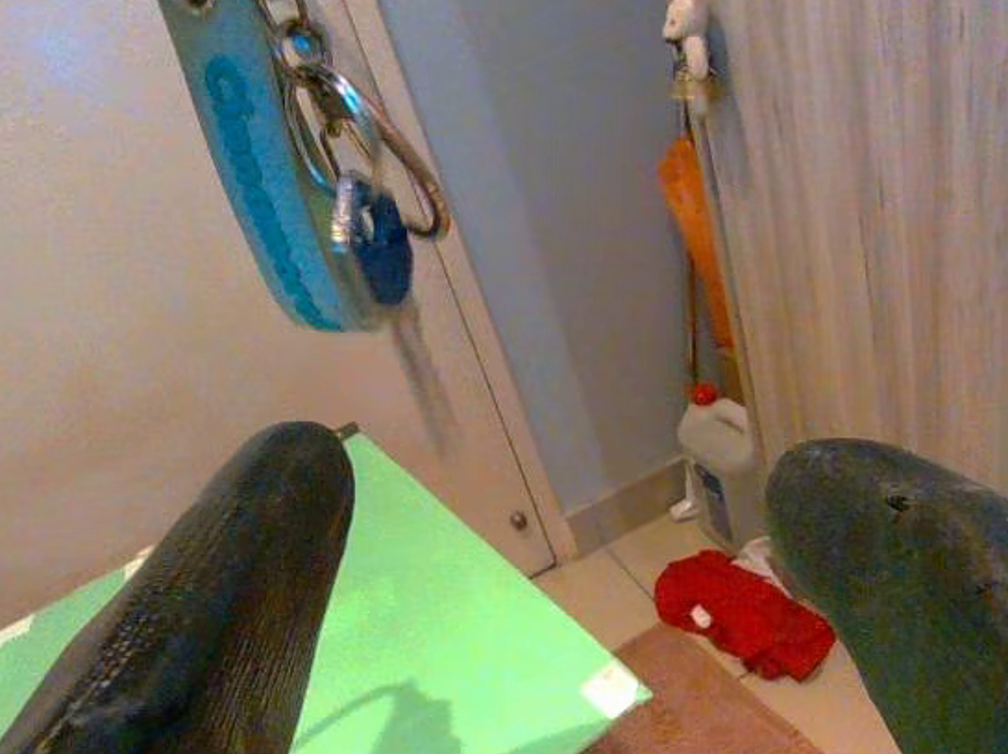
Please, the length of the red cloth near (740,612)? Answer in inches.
Around 10.4 in

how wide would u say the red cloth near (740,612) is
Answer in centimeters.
Around 12.2 cm

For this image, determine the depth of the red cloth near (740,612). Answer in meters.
Around 1.026 m

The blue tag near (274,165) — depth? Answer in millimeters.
Around 111 mm

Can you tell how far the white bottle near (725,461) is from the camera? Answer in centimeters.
Around 105.2 cm

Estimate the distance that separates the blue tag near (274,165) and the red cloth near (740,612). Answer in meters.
Around 1.025 m

